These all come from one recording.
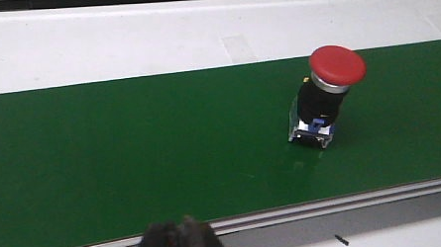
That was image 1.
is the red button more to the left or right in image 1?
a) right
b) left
a
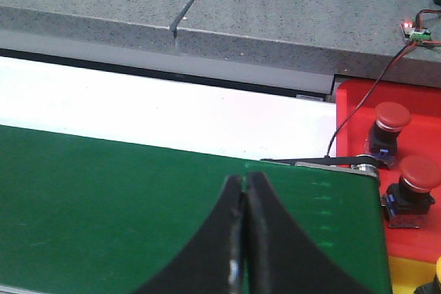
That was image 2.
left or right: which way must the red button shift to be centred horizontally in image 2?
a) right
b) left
b
